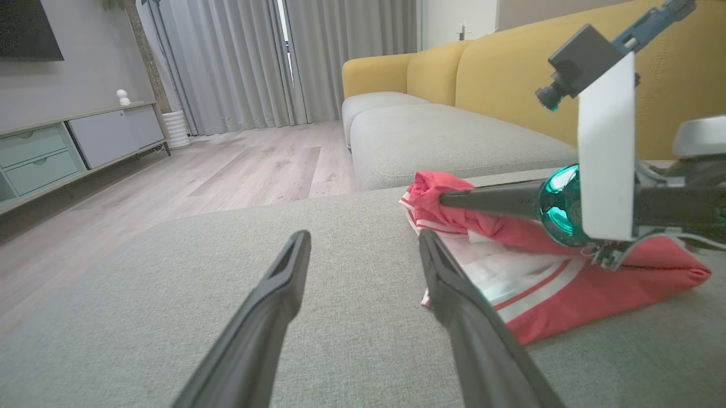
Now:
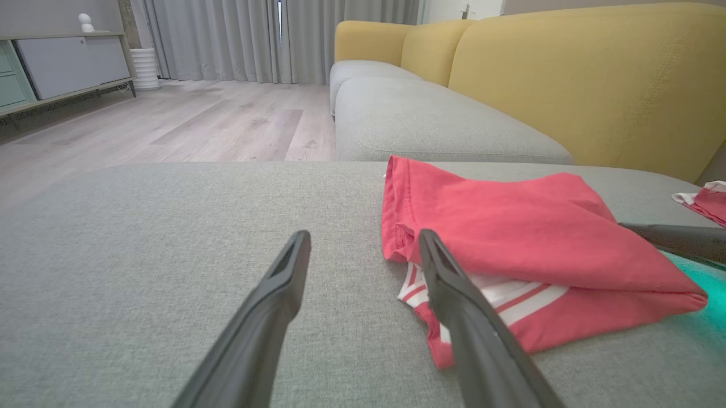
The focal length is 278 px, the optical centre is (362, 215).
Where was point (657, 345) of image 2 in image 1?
[664, 322]
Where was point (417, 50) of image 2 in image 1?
[420, 75]
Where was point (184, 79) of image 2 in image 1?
[210, 133]
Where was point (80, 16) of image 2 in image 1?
[118, 92]
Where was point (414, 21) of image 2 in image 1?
[414, 49]
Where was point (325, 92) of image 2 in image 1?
[339, 127]
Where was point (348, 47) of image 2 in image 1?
[356, 82]
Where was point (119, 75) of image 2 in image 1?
[154, 138]
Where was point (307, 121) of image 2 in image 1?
[325, 156]
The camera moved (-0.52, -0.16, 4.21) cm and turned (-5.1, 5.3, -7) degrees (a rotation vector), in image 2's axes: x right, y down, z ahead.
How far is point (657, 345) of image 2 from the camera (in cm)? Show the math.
Same point in image 1: (664, 322)
Lens distortion: too large to triangulate
Depth ≈ 16.9 cm
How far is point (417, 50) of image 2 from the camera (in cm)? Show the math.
Same point in image 1: (420, 75)
Lens distortion: small
With the camera's turn undone = (420, 75) rotated by (5.1, -5.3, 7) degrees = (414, 52)
Disparity in x = 414 - 417 = -3 px, too small to triangulate
Depth ≈ 200.3 cm
